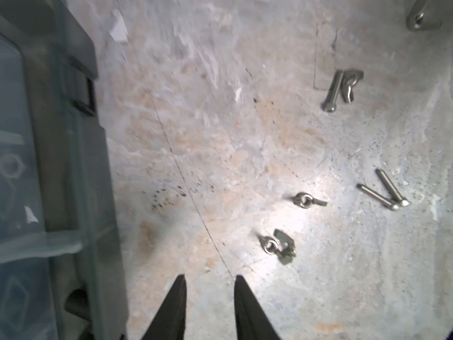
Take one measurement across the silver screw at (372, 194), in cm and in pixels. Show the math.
True size ≈ 4.3 cm
Endpoints: (357, 186), (398, 209)
Apparent size = sqrt((398 - 357)^2 + (209 - 186)^2) = 47 px
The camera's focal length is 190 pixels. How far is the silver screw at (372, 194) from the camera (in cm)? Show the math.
Distance = focal length * true size / apparent size = 190 * 4.3 / 47 = 17.4 cm
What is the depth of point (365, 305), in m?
0.18
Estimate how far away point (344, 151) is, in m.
0.17
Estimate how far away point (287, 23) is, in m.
0.16
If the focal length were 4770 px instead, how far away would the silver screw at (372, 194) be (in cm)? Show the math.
Distance = focal length * true size / apparent size = 4770 * 4.3 / 47 = 436.4 cm
